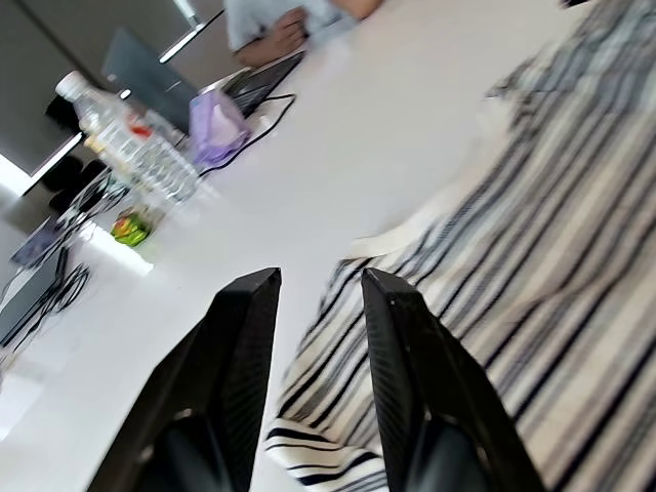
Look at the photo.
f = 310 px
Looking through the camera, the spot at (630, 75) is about 21 cm away.
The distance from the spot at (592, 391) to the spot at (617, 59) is 25 cm.
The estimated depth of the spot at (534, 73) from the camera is 27 cm.
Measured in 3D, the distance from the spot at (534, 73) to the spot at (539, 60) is 2 cm.
